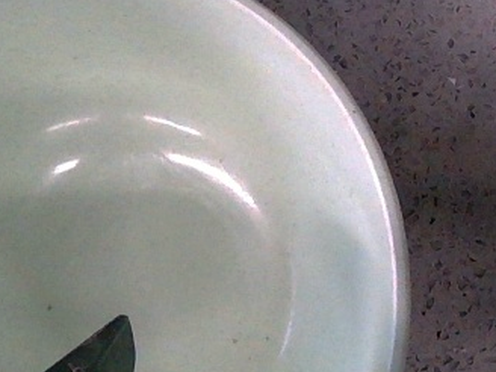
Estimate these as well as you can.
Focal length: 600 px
Question: Compute the distance between the fingertips and the bowl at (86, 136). Report lengths in mm. A rough figure will do.
Answer: 92

